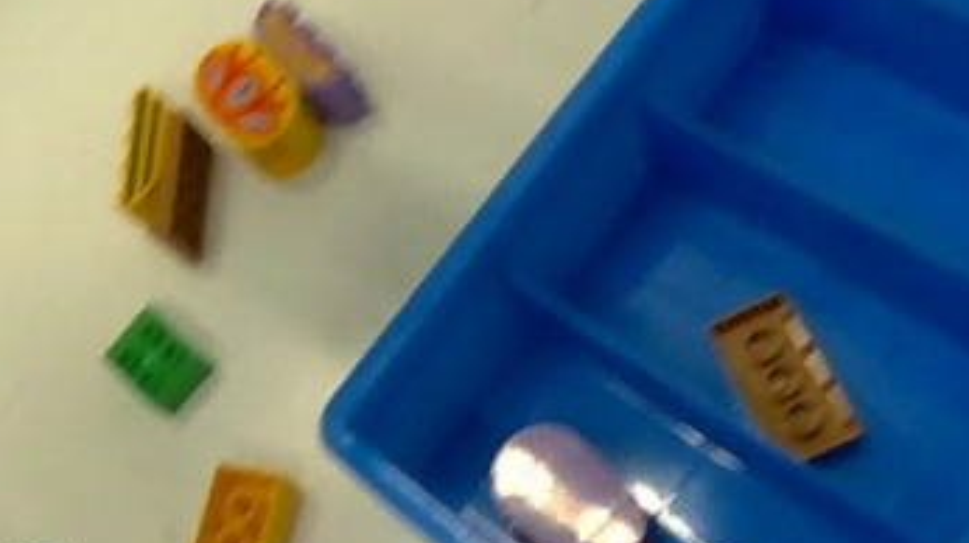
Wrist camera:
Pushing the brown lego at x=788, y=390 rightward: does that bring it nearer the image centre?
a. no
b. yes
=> a
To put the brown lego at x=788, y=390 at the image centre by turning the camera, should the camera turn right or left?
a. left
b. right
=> b
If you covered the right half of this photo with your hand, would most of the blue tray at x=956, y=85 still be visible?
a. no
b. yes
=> a
